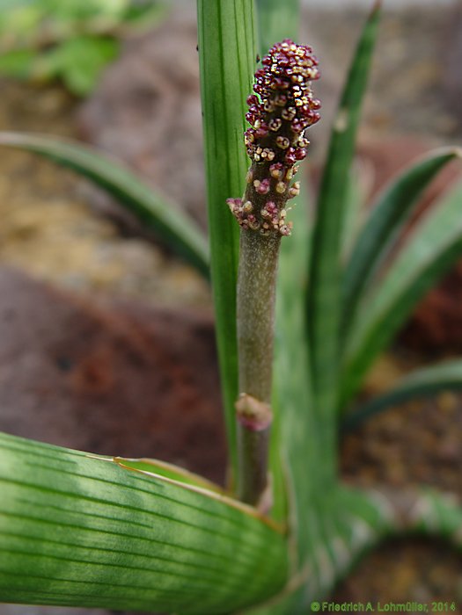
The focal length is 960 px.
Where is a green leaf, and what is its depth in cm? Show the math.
Position in the image: (331, 235)
Opposite edges: (324, 456), (377, 3)
Size in the image = √((377 − 324)² + (456 − 3)²) = 456 px
Physical size ≈ 17.0 cm
Distance = focal length × physical size / size in the image = 960 × 17.0 / 456 = 35.8 cm
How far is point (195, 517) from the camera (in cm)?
24.8
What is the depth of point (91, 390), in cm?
41.3
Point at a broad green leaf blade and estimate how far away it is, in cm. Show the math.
Position in the image: (388, 225)
Opposite edges: (344, 329), (446, 148)
Size in the image = √((446 − 344)² + (329 − 148)²) = 208 px
Physical size ≈ 8.1 cm
Distance = focal length × physical size / size in the image = 960 × 8.1 / 208 = 37.4 cm
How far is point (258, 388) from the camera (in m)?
0.269
